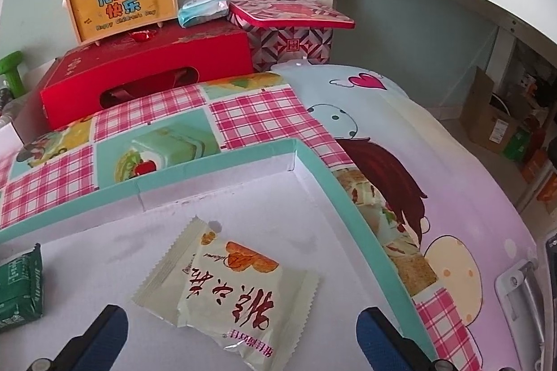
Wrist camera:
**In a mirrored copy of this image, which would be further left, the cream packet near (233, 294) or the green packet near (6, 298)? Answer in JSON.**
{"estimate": "the cream packet"}

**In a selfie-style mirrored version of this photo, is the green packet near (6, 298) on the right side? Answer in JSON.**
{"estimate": "yes"}

